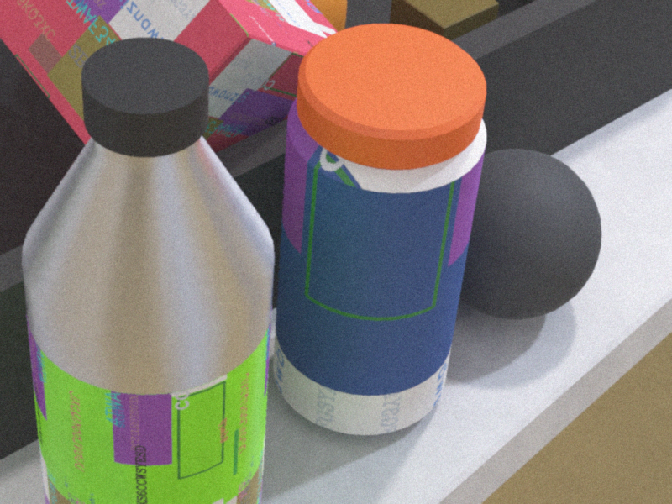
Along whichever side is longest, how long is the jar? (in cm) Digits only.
14.1
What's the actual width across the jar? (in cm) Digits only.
5.9
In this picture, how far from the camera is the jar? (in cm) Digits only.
46.6
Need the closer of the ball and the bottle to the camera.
bottle
